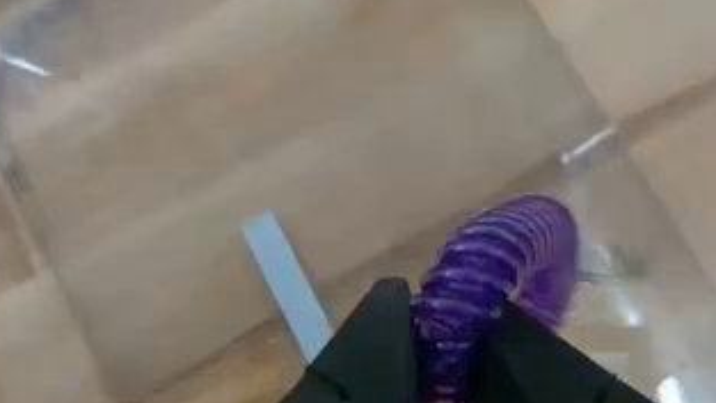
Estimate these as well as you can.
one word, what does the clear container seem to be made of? Plastic
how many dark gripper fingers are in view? Two
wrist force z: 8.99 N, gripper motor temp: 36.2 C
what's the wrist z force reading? The wrist z force reads 8.99 N.
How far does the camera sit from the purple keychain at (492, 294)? Approximately 9.8 centimetres.
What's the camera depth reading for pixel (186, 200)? Around 20.1 centimetres.
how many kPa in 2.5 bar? 2.5 bar is 250 kPa.
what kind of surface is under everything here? It looks like a light brown, wood-toned surface.
